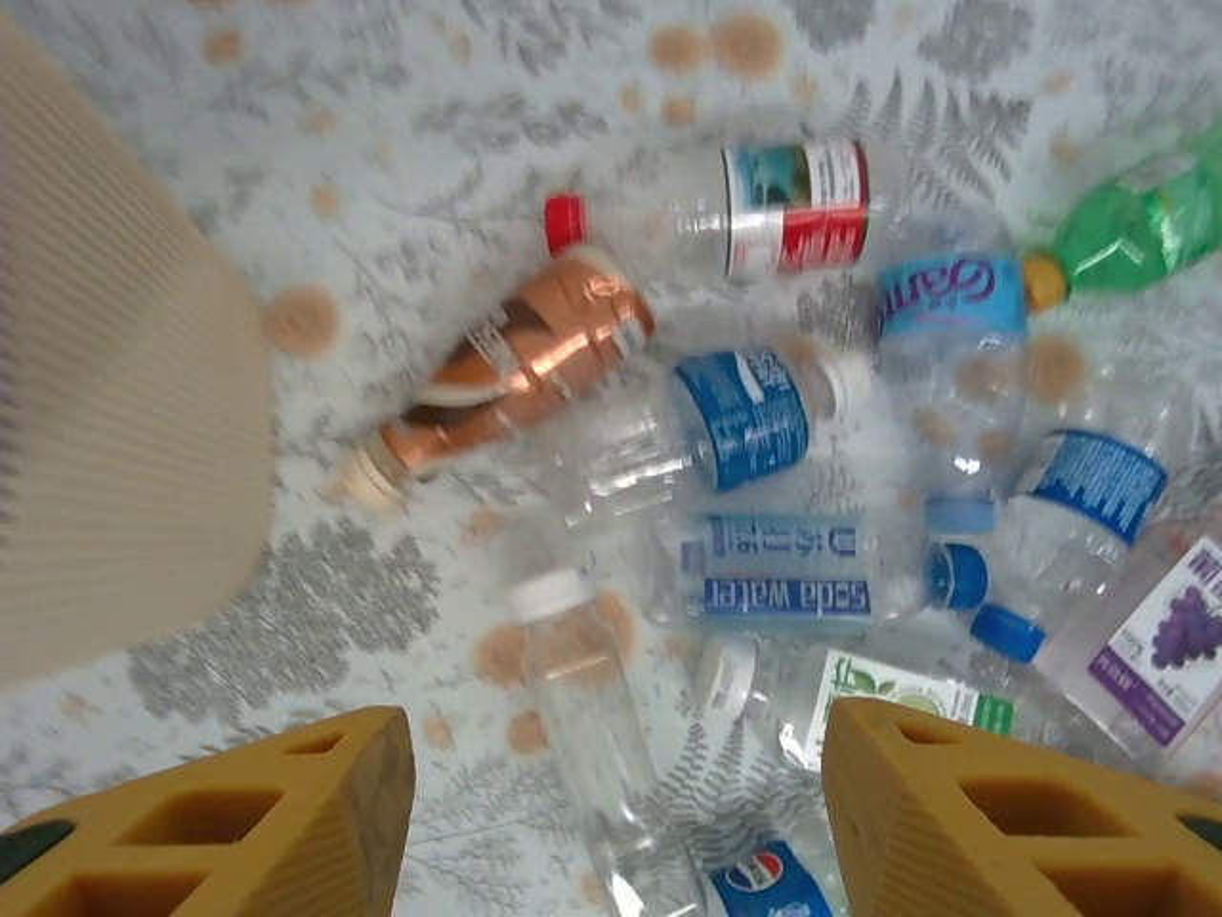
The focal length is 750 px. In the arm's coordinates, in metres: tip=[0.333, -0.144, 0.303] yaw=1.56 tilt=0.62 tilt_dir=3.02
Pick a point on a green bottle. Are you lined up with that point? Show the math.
Green bottle: pixel (1142, 224)
Where the gripper would land if it went straight down: (578, 628)
Gap right in the image ≈ 0.284 m
Gap up in the image ≈ 0.193 m
Image right, in the arm's axes = (cos(yaw), sin(yaw)) = (cos(1.56), sin(1.56)) = (0.011, 1.000)
Image up, in the arm's axes = (-sin(yaw), cos(yaw)) = (-1.000, 0.011)
Move = gap right · image right + gap up · image up = 0.284 · (0.011, 1.000) + 0.193 · (-1.000, 0.011) = (-0.190, 0.286) m
Goal = tip + move = (0.333, -0.144) + (-0.190, 0.286) = (0.143, 0.142) m
Length of the move = √((-0.190)² + 0.286²) = 0.343 m
Lined up (within 0.02 m)? 0.343 ≥ 0.02, so no
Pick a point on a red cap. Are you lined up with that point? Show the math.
Red cap: pixel (566, 209)
Where the gripper would land if it went straight down: (578, 628)
Gap right in the image ≈ -0.004 m
Gap up in the image ≈ 0.204 m
Image right, in the arm's axes = (cos(yaw), sin(yaw)) = (cos(1.56), sin(1.56)) = (0.011, 1.000)
Image up, in the arm's axes = (-sin(yaw), cos(yaw)) = (-1.000, 0.011)
Move = gap right · image right + gap up · image up = -0.004 · (0.011, 1.000) + 0.204 · (-1.000, 0.011) = (-0.204, -0.002) m
Goal = tip + move = (0.333, -0.144) + (-0.204, -0.002) = (0.129, -0.146) m
Length of the move = √((-0.204)² + (-0.002)²) = 0.204 m
Lined up (within 0.02 m)? 0.204 ≥ 0.02, so no
